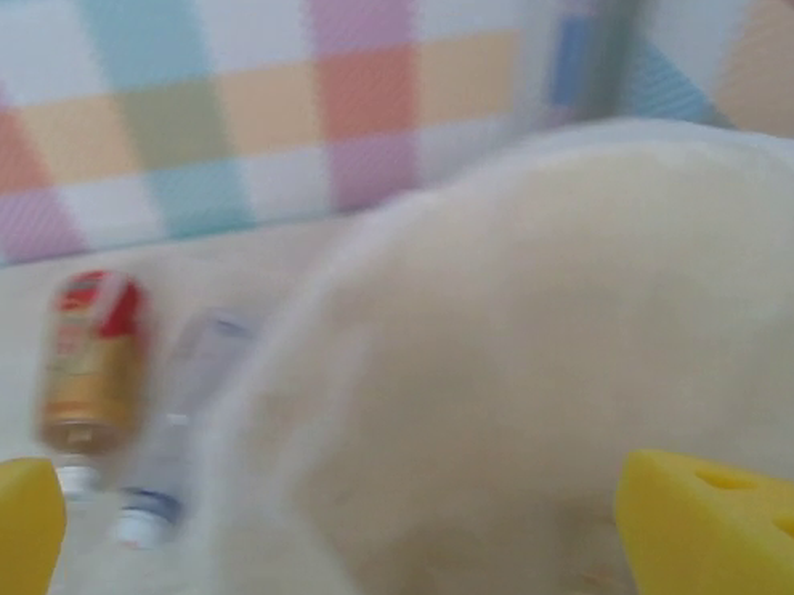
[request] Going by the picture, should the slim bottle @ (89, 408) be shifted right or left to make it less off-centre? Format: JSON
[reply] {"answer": "right"}
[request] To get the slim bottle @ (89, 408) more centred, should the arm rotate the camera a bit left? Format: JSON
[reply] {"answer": "yes"}
